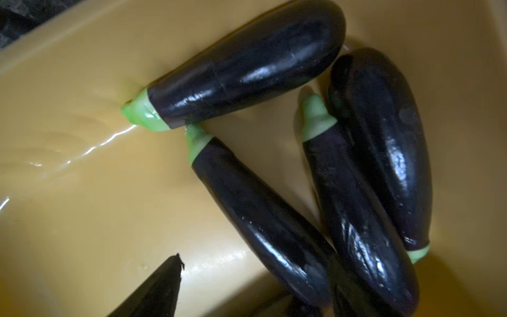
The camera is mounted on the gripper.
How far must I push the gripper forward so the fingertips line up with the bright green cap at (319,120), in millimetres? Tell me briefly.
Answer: Approximately 63 mm.
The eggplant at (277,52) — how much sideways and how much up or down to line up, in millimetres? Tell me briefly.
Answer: Shift 14 mm to the right and 95 mm up.
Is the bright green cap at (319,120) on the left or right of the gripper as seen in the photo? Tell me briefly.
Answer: Right, as far as I can tell.
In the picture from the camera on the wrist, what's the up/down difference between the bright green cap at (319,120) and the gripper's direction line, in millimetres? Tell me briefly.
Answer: Shift 57 mm up to line up.
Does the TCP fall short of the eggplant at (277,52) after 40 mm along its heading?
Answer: Yes.
